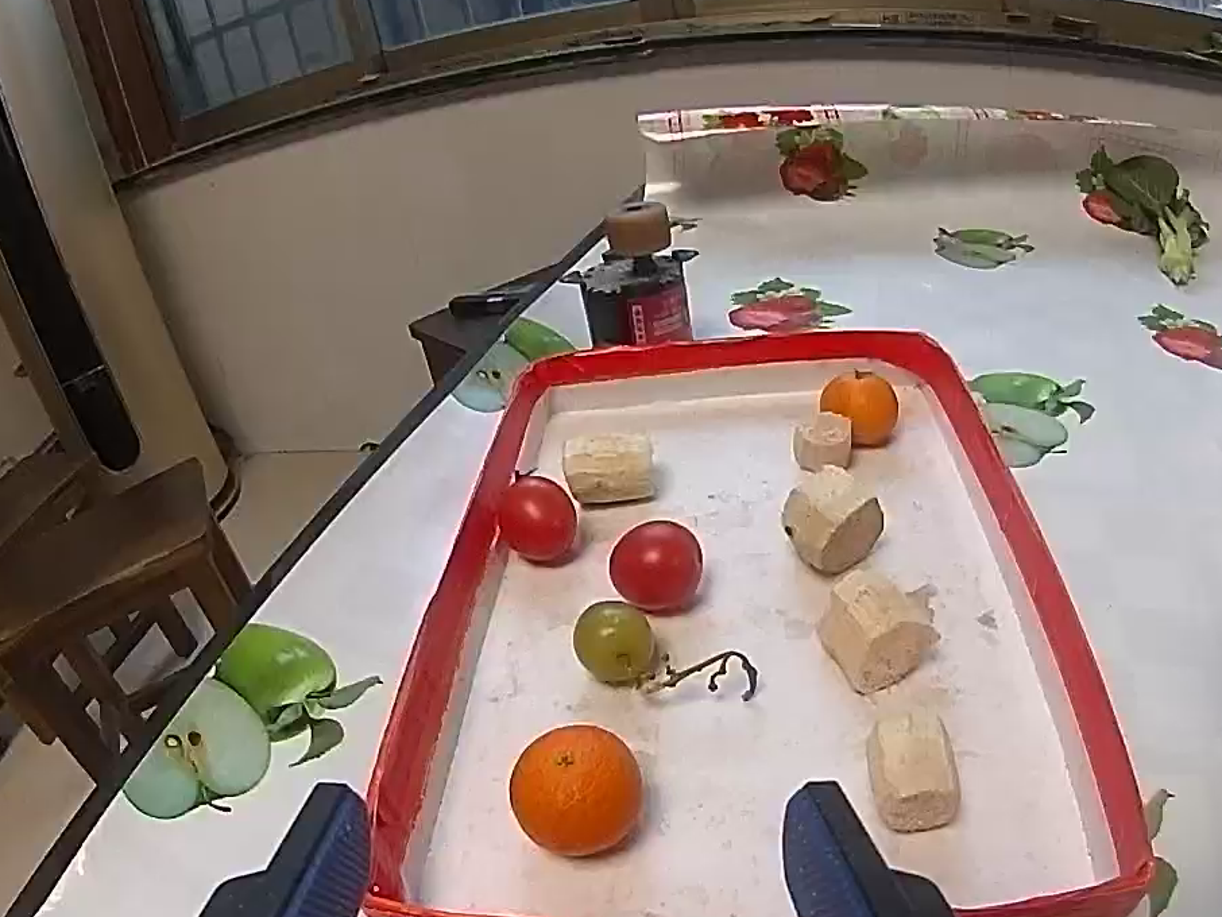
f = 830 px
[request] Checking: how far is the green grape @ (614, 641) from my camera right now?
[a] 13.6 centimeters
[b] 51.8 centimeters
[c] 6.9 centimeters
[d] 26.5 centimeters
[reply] d
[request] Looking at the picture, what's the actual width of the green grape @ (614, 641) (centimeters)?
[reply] 2.7 centimeters
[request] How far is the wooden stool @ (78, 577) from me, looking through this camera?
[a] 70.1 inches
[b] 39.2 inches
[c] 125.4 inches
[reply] b
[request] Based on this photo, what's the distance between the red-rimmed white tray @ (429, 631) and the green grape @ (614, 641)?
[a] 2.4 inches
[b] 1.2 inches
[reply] a
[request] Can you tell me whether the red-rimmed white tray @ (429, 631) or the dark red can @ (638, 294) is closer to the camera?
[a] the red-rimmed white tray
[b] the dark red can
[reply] a
